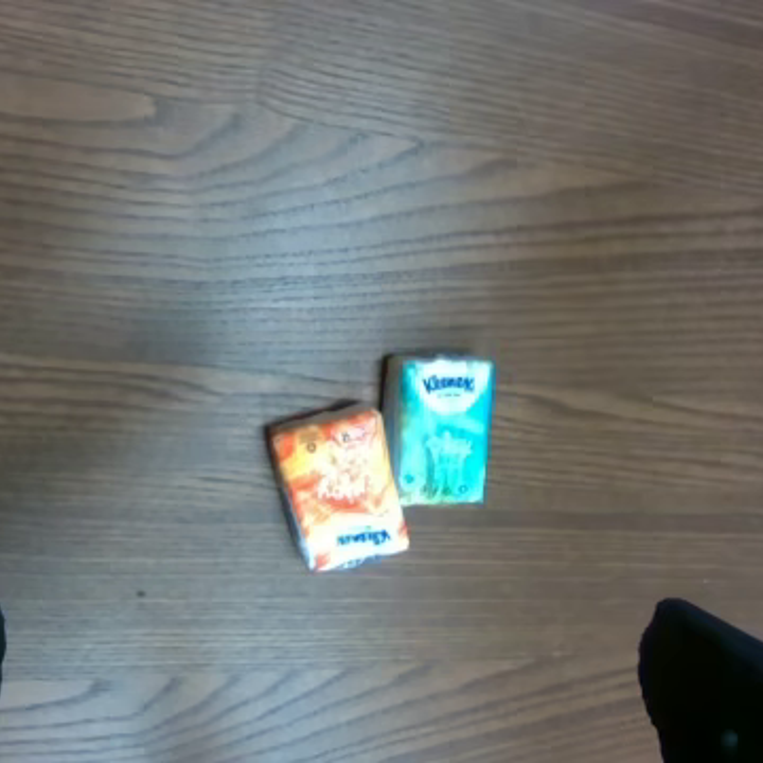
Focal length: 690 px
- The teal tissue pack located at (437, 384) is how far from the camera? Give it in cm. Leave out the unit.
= 33.5
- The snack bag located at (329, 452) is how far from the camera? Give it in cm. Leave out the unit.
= 32.5
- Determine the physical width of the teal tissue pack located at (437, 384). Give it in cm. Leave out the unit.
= 5.1
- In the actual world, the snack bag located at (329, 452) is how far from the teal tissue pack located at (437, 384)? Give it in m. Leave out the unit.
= 0.062
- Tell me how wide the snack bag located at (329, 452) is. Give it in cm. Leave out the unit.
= 5.2
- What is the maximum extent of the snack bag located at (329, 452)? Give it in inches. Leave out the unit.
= 3.0
